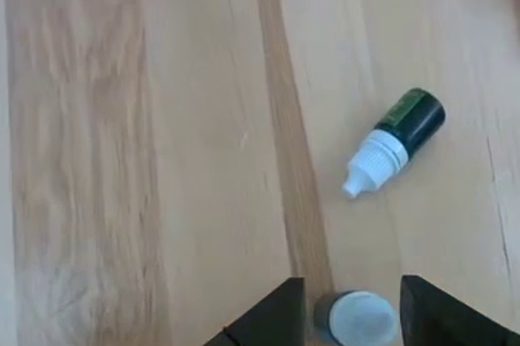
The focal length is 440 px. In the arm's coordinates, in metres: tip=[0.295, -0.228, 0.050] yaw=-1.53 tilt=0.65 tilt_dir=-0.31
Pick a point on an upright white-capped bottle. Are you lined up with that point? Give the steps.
Upright white-capped bottle: at (357, 321)
Where the gripper would land if lowered straight down: (332, 304)
Gap right in the picture ≈ 0.008 m
Gap up in the picture ≈ -0.005 m
Picture right, in the arm's axes = (cos(yaw), sin(yaw)) = (cos(-1.53), sin(-1.53)) = (0.041, -0.999)
Picture up, in the arm's axes = (-sin(yaw), cos(yaw)) = (0.999, 0.041)
Move = gap right × picture right + gap up × picture up = 0.008 × (0.041, -0.999) + (-0.005) × (0.999, 0.041) = (-0.005, -0.008) m
Goal = tip + move = (0.295, -0.228) + (-0.005, -0.008) = (0.290, -0.236) m
Length of the move = √((-0.005)² + (-0.008)²) = 0.009 m
Lined up (within 0.02 m)? 0.009 < 0.02, so yes
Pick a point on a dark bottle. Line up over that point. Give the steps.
Dark bottle: at (395, 128)
Where the gripper would land if lowered straight down: (332, 304)
Gap right in the picture ≈ 0.027 m
Gap up in the picture ≈ 0.064 m
Picture right, in the arm's axes = (cos(yaw), sin(yaw)) = (cos(-1.53), sin(-1.53)) = (0.041, -0.999)
Picture up, in the arm's axes = (-sin(yaw), cos(yaw)) = (0.999, 0.041)
Move = gap right × picture right + gap up × picture up = 0.027 × (0.041, -0.999) + 0.064 × (0.999, 0.041) = (0.065, -0.024) m
Goal = tip + move = (0.295, -0.228) + (0.065, -0.024) = (0.360, -0.252) m
Length of the move = √(0.065² + (-0.024)²) = 0.069 m
Lined up before moving (within 0.02 m)? 0.069 ≥ 0.02, so no
